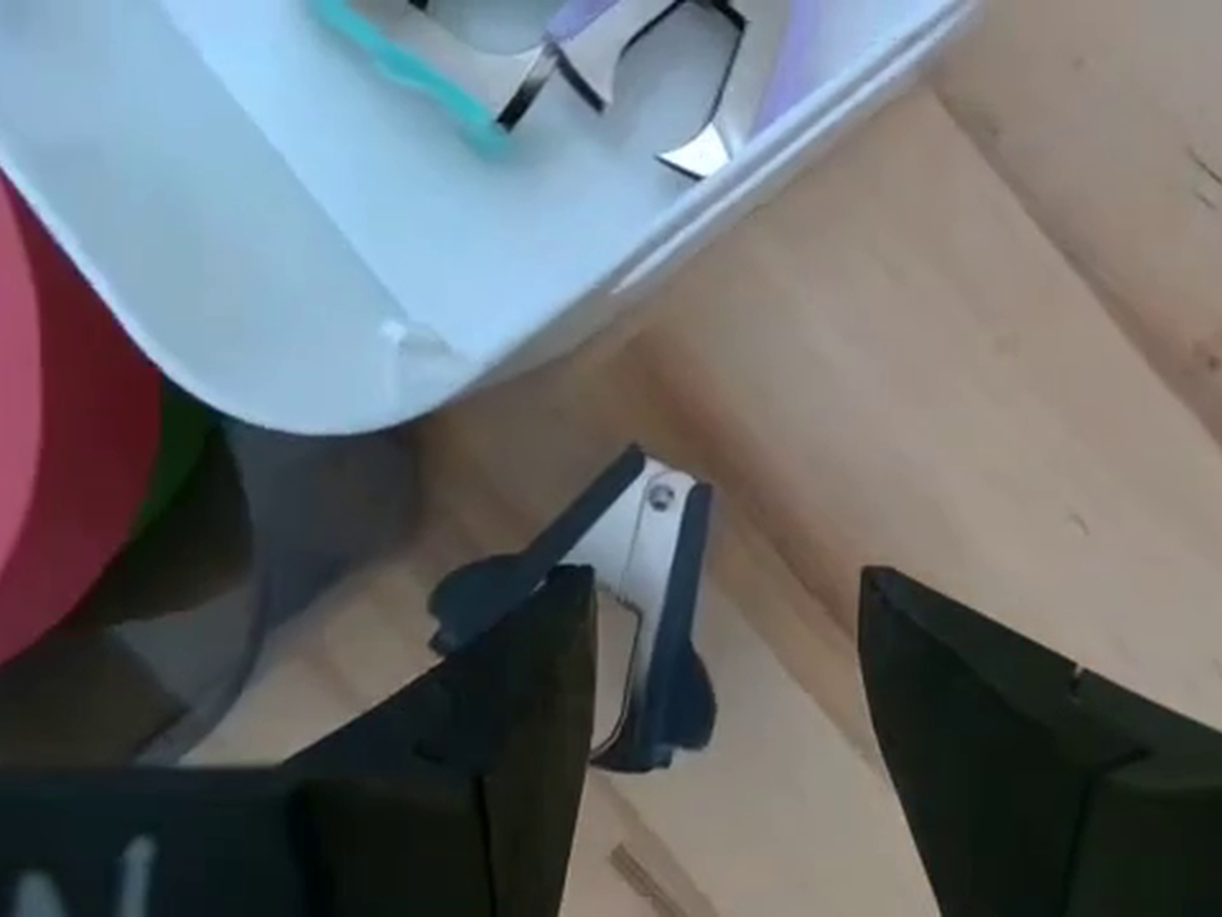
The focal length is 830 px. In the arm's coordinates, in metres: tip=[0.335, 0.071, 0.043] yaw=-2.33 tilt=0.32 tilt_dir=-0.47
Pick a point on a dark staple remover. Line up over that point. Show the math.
Dark staple remover: at (637, 604)
Going straight down, the gripper lands at: (737, 550)
Error right in the image ~ -0.018 m
Error up in the image ~ -0.007 m
Image right, in the arm's axes = (cos(yaw), sin(yaw)) = (cos(-2.33), sin(-2.33)) = (-0.688, -0.725)
Image up, in the arm's axes = (-sin(yaw), cos(yaw)) = (0.725, -0.688)
Move = error right * image right + error up * image up = -0.018 * (-0.688, -0.725) + (-0.007) * (0.725, -0.688) = (0.007, 0.018) m
New position = tip + move = (0.335, 0.071) + (0.007, 0.018) = (0.342, 0.089) m
Distance to move = sqrt(0.007**2 + 0.018**2) = 0.019 m
Already lined up (within 0.02 m)? 0.019 < 0.02, so yes
